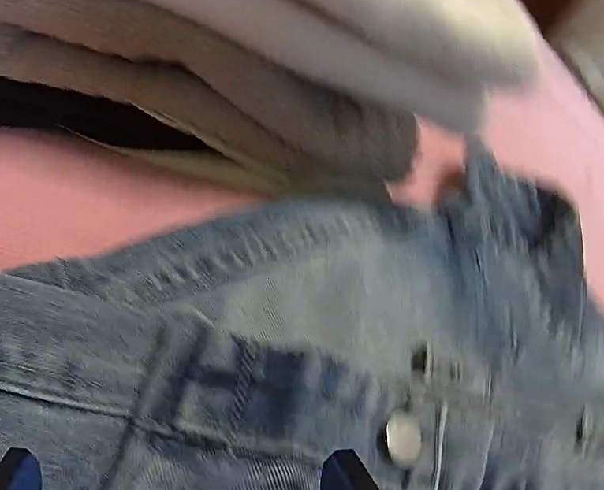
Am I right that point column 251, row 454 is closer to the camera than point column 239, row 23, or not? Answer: Yep.
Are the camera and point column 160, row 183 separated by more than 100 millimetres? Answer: Yep.
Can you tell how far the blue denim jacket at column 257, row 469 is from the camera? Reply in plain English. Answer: 132 millimetres or so.
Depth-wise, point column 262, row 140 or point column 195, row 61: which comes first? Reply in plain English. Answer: Point column 195, row 61 is closest.
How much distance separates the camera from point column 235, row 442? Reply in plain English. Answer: I'd estimate 133 millimetres.
